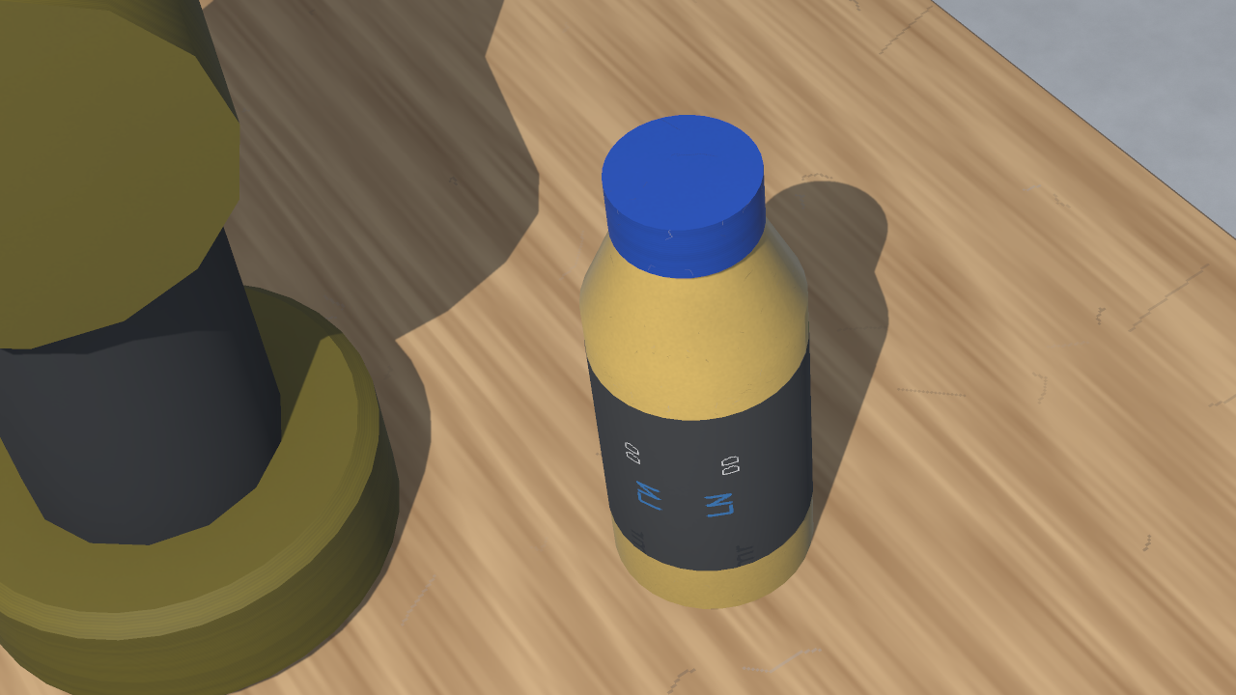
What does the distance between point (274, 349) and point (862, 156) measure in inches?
6.56

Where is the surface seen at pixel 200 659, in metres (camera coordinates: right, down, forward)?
(-0.088, 0.066, 0.431)

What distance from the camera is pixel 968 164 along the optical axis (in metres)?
0.531

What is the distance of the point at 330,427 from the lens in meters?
0.448

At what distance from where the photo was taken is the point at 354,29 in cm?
58.6

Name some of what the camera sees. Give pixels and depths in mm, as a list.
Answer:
- bottle [699,367]: 389 mm

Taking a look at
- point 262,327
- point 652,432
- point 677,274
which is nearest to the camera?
point 677,274

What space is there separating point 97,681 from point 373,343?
0.114 metres

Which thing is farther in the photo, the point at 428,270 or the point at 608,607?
the point at 428,270

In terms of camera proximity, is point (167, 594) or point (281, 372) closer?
point (167, 594)

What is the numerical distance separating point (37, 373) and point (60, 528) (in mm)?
59

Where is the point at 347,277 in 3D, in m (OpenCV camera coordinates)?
(-0.069, -0.018, 0.524)

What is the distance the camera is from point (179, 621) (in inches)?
16.59

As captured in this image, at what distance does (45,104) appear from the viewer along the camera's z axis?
326 mm

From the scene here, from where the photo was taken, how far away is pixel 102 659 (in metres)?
0.428

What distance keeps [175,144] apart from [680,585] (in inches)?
6.33

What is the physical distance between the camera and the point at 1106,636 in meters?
0.438

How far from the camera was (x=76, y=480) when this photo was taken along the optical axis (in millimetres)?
415
